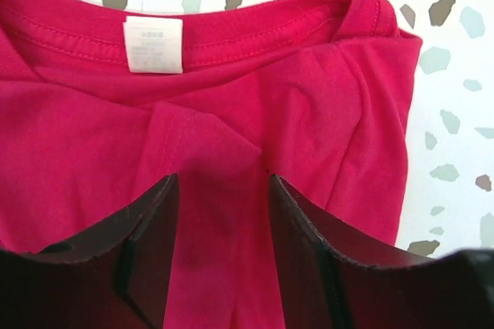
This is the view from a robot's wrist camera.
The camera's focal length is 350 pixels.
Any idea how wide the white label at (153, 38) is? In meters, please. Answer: 0.025 m
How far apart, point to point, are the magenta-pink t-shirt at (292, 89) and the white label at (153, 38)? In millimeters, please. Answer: Straight line: 67 mm.
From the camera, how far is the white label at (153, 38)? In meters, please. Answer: It's 0.159 m away.
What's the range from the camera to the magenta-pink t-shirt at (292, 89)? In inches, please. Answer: 6.1 in or so.
